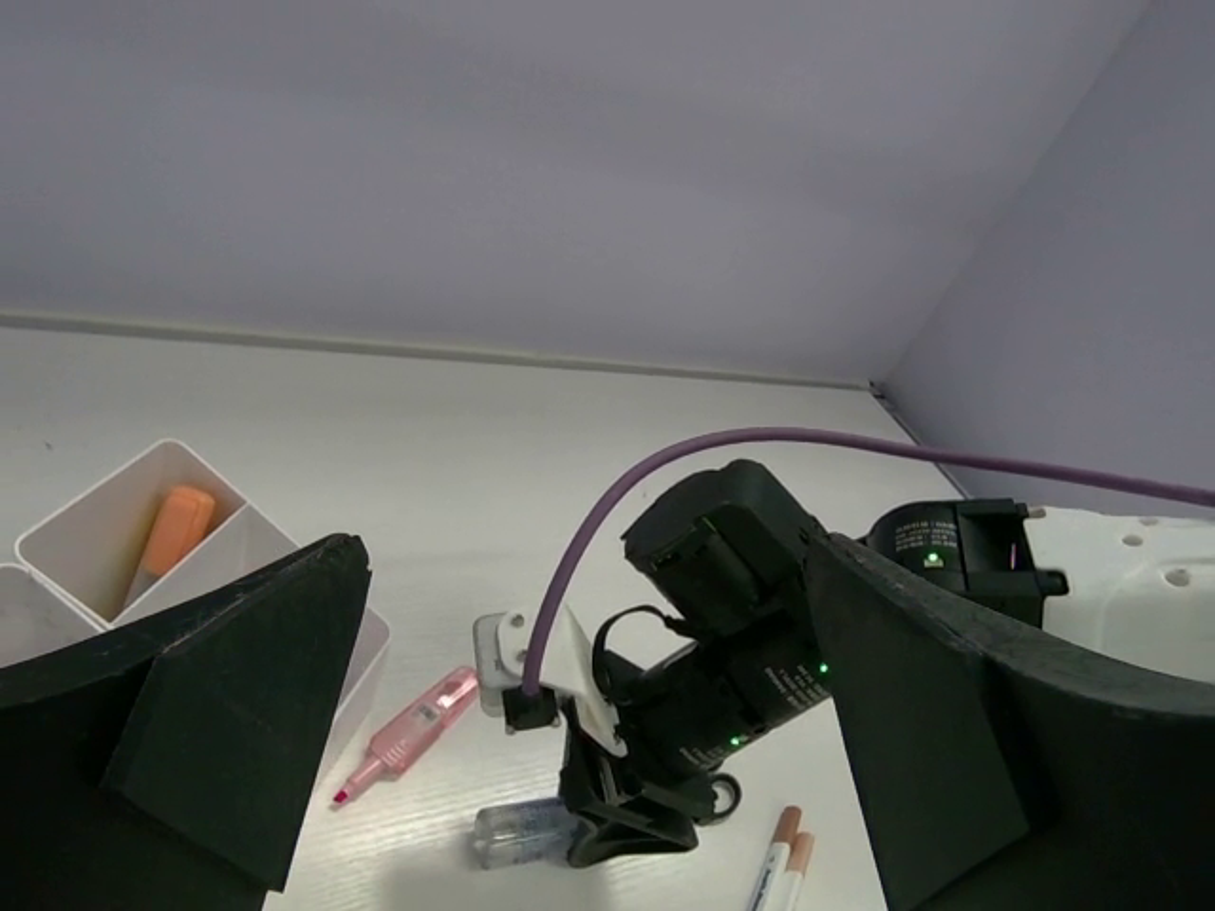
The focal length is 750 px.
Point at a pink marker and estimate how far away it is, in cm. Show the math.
Location: (399, 744)
Endpoints: (390, 723), (422, 755)
Size in pixels = sqrt((422 - 390)^2 + (755 - 723)^2) = 45 px
Real size: about 2.7 cm
Depth = focal length * real size / size in pixels = 750 * 2.7 / 45 = 45.0 cm
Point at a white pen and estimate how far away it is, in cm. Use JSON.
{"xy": [790, 817], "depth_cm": 49.0}
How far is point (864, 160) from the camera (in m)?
0.81
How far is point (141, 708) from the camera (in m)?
0.08
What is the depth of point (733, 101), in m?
0.71
